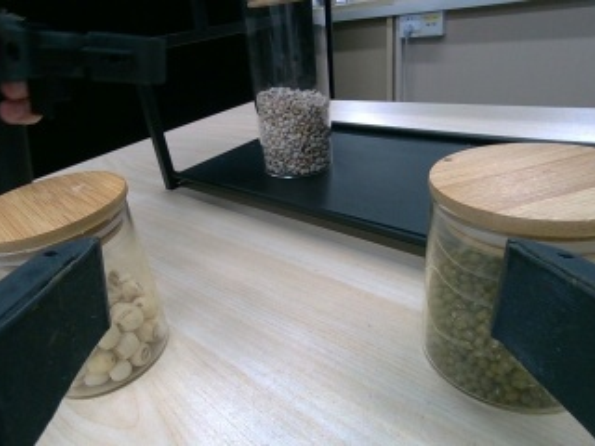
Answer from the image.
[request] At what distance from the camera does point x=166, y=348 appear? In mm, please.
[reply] 188 mm
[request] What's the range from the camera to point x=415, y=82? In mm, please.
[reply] 1909 mm
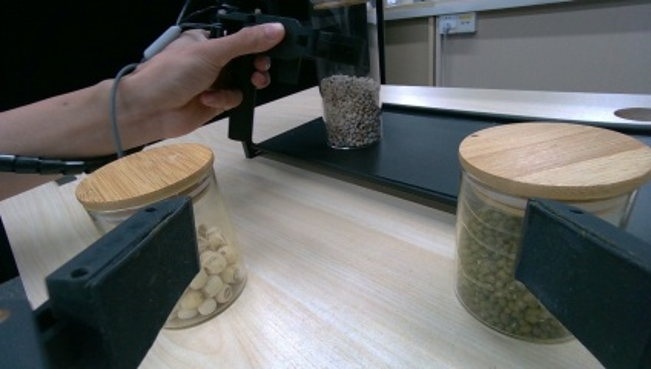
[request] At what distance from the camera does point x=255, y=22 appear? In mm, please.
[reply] 292 mm
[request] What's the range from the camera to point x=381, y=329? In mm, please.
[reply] 158 mm
